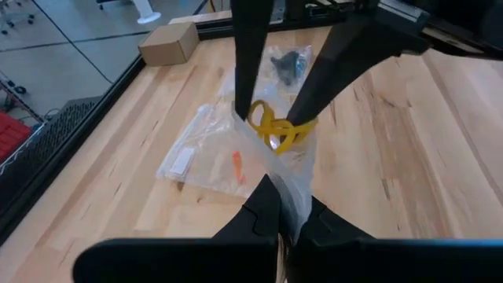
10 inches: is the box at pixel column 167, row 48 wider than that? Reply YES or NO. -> NO.
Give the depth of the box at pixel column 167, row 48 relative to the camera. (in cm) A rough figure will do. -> 56 centimetres.
